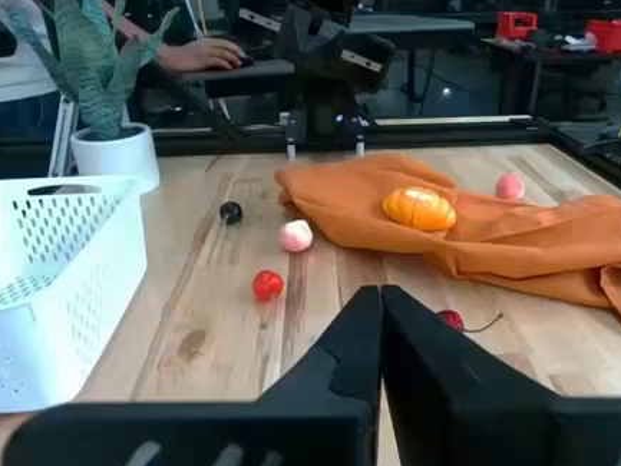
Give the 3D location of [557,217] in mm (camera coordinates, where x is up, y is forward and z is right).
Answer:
(15, 422, 232)

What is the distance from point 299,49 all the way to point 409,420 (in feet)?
1.64

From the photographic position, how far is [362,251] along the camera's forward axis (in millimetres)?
454

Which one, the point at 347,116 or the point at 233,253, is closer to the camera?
the point at 233,253

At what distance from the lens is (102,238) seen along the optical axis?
0.32 metres

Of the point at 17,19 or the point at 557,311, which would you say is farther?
the point at 17,19

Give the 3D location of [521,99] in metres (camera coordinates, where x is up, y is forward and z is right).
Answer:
(0.793, 2.669, 1.255)

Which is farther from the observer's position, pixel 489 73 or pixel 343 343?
pixel 489 73

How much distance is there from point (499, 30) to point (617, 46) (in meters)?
0.60

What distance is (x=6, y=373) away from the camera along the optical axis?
0.28m

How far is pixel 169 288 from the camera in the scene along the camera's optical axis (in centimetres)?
41.0

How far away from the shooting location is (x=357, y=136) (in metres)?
0.73

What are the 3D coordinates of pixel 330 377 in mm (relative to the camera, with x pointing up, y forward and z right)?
(-20, 64, 3)

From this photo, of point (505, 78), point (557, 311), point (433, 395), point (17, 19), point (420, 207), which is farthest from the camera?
point (505, 78)

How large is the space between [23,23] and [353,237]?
0.45 metres

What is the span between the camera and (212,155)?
740mm

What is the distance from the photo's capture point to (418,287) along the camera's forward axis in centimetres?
39.6

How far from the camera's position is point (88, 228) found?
1.414 feet

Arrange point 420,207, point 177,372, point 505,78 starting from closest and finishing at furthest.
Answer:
point 177,372 → point 420,207 → point 505,78

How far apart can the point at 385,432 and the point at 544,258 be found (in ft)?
0.64

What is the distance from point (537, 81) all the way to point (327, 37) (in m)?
2.38

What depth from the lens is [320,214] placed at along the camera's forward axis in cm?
46.7

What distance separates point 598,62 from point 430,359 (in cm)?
277.8
